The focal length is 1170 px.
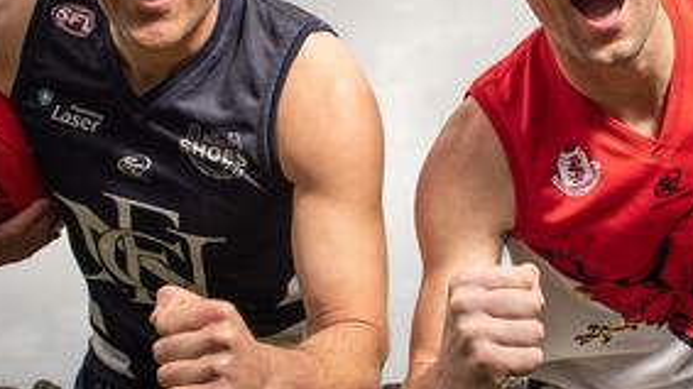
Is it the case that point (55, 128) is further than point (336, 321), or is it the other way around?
point (55, 128)

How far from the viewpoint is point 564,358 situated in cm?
392

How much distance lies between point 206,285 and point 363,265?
0.73m

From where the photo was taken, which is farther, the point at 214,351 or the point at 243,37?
the point at 243,37

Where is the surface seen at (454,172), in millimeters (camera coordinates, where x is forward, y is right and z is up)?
(3747, 346, 71)

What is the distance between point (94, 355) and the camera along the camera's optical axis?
175 inches

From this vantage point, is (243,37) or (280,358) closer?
(280,358)

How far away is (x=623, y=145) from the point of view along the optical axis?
3.71 meters

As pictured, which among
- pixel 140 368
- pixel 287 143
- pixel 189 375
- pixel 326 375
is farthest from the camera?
pixel 140 368

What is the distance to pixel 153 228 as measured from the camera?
12.5ft

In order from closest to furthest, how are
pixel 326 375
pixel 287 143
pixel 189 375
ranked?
pixel 189 375 → pixel 326 375 → pixel 287 143

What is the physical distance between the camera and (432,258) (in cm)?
369

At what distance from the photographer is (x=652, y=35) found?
3739mm

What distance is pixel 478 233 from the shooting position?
371 centimetres

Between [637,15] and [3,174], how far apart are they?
217 centimetres

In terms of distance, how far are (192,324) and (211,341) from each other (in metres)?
0.05

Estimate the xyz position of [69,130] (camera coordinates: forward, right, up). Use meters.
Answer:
(3.91, -0.92, 0.21)

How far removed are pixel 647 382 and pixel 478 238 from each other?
29.5 inches

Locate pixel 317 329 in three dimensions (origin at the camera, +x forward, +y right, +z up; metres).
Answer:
(3.33, -0.08, -0.38)

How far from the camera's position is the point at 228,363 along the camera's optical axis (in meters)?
2.47

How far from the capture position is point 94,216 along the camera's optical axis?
3934mm

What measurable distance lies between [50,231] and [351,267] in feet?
4.15

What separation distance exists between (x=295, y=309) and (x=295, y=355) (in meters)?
1.08
